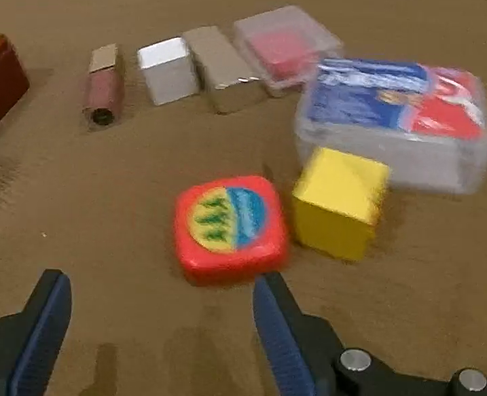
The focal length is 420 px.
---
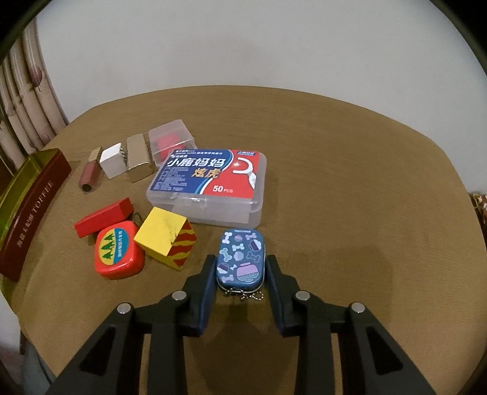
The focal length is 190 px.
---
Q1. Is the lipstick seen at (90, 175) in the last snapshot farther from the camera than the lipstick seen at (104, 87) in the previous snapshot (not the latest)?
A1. no

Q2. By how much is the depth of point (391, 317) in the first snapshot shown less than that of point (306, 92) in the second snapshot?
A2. 22cm

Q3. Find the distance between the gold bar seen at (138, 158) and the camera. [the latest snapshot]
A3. about 19cm

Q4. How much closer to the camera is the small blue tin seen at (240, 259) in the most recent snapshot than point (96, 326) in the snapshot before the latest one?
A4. 5cm

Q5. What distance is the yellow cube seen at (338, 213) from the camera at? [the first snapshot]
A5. about 15cm

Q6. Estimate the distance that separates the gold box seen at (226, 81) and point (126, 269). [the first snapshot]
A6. about 11cm

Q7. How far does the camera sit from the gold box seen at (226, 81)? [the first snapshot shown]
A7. about 23cm

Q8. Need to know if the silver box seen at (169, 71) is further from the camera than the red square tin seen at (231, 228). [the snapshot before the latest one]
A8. yes

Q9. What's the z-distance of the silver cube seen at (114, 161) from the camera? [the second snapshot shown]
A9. about 20cm

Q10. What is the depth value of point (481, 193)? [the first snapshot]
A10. about 18cm

